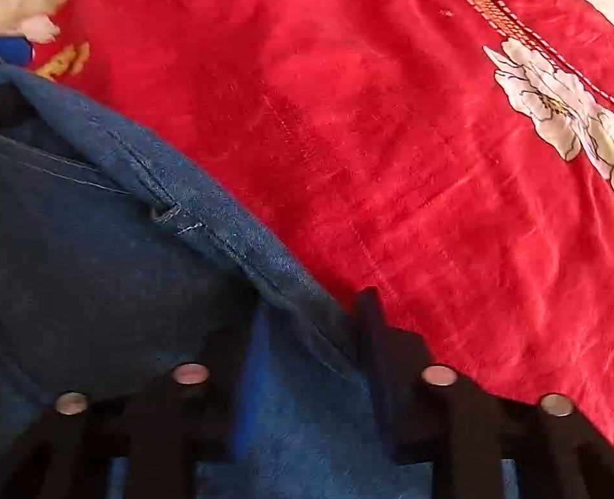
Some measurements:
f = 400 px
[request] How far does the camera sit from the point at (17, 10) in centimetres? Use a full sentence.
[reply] The camera's distance to the point at (17, 10) comes out to 20.5 centimetres.
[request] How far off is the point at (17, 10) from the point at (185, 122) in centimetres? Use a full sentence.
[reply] Measured in 3D, the distance from the point at (185, 122) to the point at (17, 10) is 23.0 centimetres.
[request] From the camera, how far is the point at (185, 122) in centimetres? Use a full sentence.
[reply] The camera's distance to the point at (185, 122) comes out to 14.7 centimetres.
